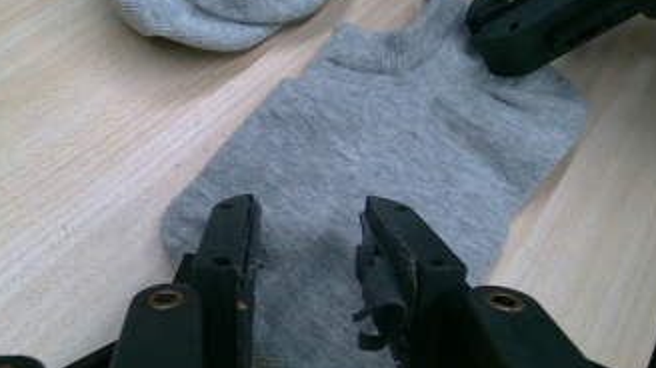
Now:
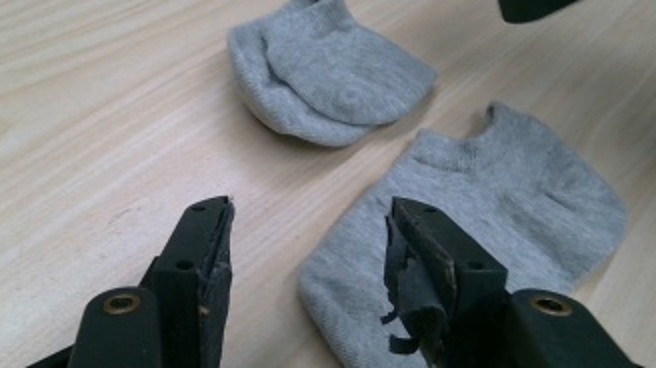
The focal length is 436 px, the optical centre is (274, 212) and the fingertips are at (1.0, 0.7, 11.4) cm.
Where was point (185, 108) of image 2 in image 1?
[38, 19]
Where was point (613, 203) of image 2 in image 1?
[570, 95]
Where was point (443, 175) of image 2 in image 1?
[363, 78]
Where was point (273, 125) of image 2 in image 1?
[147, 30]
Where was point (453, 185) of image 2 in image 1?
[375, 89]
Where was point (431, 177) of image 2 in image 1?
[348, 81]
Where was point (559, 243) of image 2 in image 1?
[502, 149]
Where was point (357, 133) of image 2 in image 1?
[255, 33]
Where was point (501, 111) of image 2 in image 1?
out of view
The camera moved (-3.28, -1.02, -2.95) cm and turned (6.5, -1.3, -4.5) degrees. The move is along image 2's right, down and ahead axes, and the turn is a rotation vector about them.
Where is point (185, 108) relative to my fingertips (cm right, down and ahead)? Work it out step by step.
Same point in image 1: (38, 19)
Lens distortion: small
Without the rotation = (38, 19) rotated by (-6.5, 1.3, 4.5) degrees = (74, 61)
Shift in x = 74 - 185 = -111 px
Pixels from centre = 74 - 274 = -200 px
Depth = (focal length × move right - pixels from centre × move ahead) / shift = (436 × (-3.28) - (-200) × (-2.95)) / (-111) = (-1430.08 - 590) / (-111) = -2020.08 / (-111) = 18.2 cm
Right of the camera = (x - centre x) × depth / focal length = (185 - 274) × 18.2 / 436 = -3.7 cm
Down from the camera = (y - centre y) × depth / focal length = (108 - 212) × 18.2 / 436 = -4.3 cm
From the fingertips = (right, down, depth) - fingertips = (-3.7, -4.3, 18.2) - (1.0, 0.7, 11.4) = (-4.7, -5.0, 6.8) cm
Between the fingers? no
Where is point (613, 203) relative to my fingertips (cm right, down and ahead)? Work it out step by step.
Same point in image 1: (570, 95)
Lens distortion: small
Without the rotation = (570, 95) rotated by (-6.5, 1.3, 4.5) degrees = (585, 169)
Shift in y = 169 - 203 = -34 px
Pixels from centre = 169 - 212 = -43 px
Depth = (focal length × move down - pixels from centre × move ahead) / shift = (436 × (-1.02) - (-43) × (-2.95)) / (-34) = (-444.72 - 126.85) / (-34) = -571.57 / (-34) = 16.8 cm
Right of the camera = (x - centre x) × depth / focal length = (613 - 274) × 16.8 / 436 = 13.1 cm
Down from the camera = (y - centre y) × depth / focal length = (203 - 212) × 16.8 / 436 = -0.3 cm
From the fingertips = (right, down, depth) - fingertips = (13.1, -0.3, 16.8) - (1.0, 0.7, 11.4) = (12.1, -1.0, 5.4) cm
Between the fingers? no
